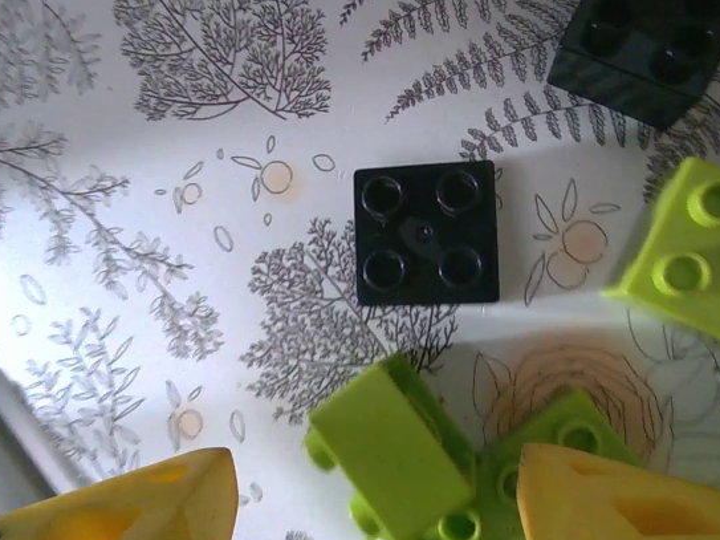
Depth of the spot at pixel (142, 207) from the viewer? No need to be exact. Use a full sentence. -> The camera is separated from the spot at pixel (142, 207) by 15 cm.
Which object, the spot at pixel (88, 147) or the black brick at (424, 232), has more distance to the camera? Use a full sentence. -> From the camera's viewpoint, the farther of the spot at pixel (88, 147) and the black brick at (424, 232) is the spot at pixel (88, 147).
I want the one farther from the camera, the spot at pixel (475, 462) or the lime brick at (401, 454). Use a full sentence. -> Of the spot at pixel (475, 462) and the lime brick at (401, 454), the one farther from the camera is the spot at pixel (475, 462).
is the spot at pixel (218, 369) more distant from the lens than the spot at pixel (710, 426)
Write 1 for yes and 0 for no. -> 1
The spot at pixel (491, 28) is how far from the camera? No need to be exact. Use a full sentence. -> The estimated depth of the spot at pixel (491, 28) from the camera is 13 cm.
